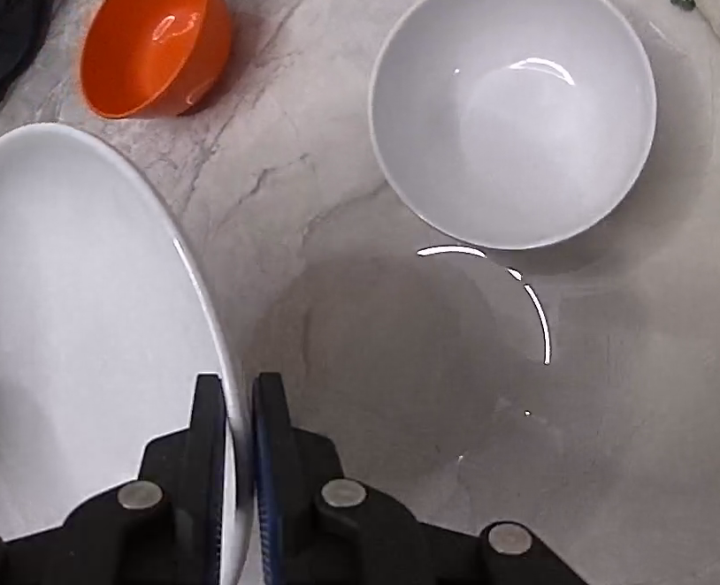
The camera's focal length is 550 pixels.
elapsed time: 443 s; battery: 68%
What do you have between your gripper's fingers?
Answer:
The rim of a large white dish is between my gripper's fingers.
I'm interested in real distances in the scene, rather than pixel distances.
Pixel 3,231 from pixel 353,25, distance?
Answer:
204 mm
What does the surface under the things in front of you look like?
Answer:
It is a greyish, marble-like surface with darker veins and what looks like a wet patch.
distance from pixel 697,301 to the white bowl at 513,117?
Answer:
113 mm
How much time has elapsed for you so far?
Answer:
The elapsed time is 443 seconds.
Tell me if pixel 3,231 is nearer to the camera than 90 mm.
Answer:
no
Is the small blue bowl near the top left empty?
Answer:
The small bowl near the top left does look empty, but it is orange, not blue.
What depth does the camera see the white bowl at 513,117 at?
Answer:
229 mm
